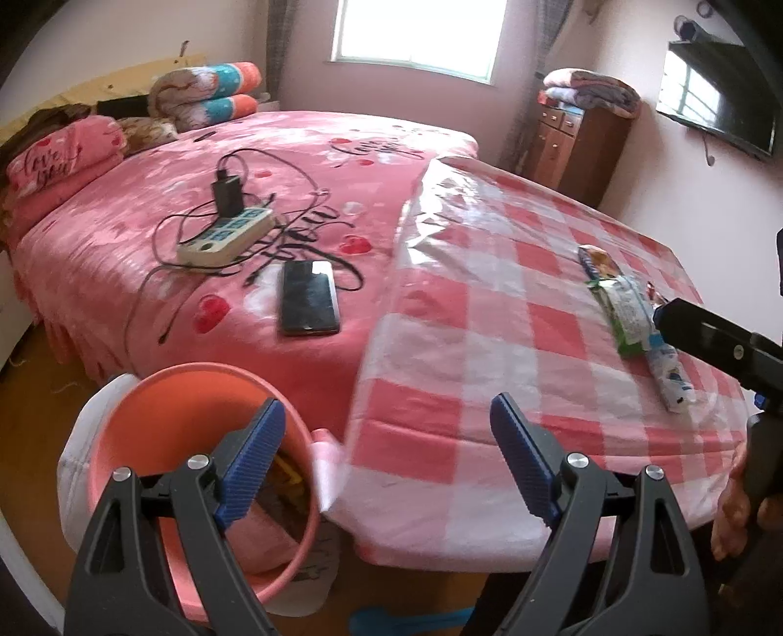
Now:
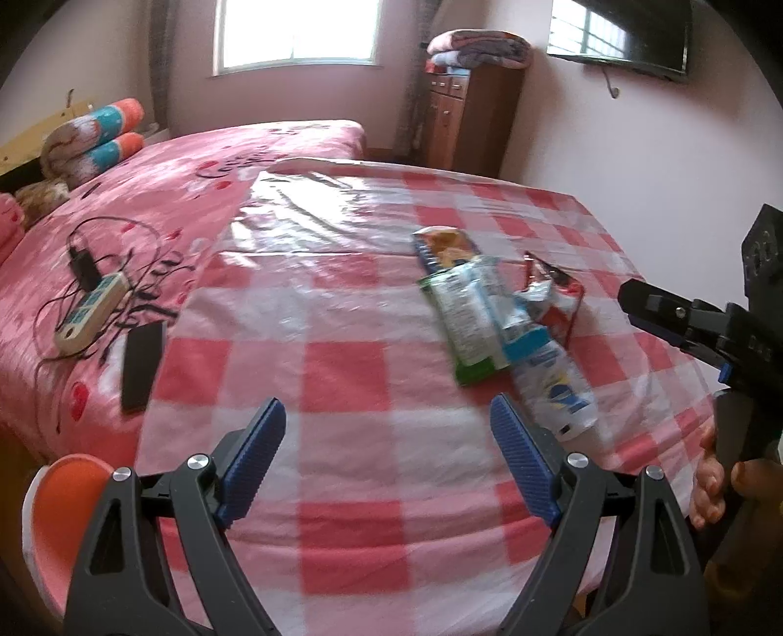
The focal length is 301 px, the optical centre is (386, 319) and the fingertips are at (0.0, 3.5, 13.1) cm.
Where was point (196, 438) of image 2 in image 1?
[450, 352]
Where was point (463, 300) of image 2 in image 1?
[626, 299]
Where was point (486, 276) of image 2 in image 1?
[639, 287]
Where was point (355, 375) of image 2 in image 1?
[564, 332]
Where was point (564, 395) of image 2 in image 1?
[677, 380]
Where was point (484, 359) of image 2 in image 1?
[638, 341]
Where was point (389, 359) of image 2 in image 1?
[581, 328]
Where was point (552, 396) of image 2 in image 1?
[670, 378]
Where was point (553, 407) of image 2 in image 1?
[673, 384]
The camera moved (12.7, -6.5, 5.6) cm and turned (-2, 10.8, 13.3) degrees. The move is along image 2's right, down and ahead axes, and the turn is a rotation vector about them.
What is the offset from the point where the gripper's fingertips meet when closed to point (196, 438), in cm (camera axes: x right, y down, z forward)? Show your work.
Match in image 1: (450, 352)
Lens distortion: too large to triangulate
Depth ≈ 14.9 cm
Right of the camera ≈ -11.8 cm
Down from the camera ≈ 7.4 cm
Offset = (right, down, depth) − fingertips = (-11.8, 7.4, 14.9) − (0.0, 3.5, 13.1) = (-11.8, 3.9, 1.8) cm
If I closed now, would that point be between the fingertips? no
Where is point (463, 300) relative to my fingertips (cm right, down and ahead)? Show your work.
Match in image 1: (626, 299)
Lens distortion: too large to triangulate
Depth ≈ 21.4 cm
Right of the camera = (x − centre x) × depth / focal length = (463 − 386) × 21.4 / 301 = 5.5 cm
Down from the camera = (y − centre y) × depth / focal length = (300 − 319) × 21.4 / 301 = -1.4 cm
Offset = (right, down, depth) − fingertips = (5.5, -1.4, 21.4) − (0.0, 3.5, 13.1) = (5.5, -4.9, 8.3) cm
If I closed now, would that point be between the fingertips? no
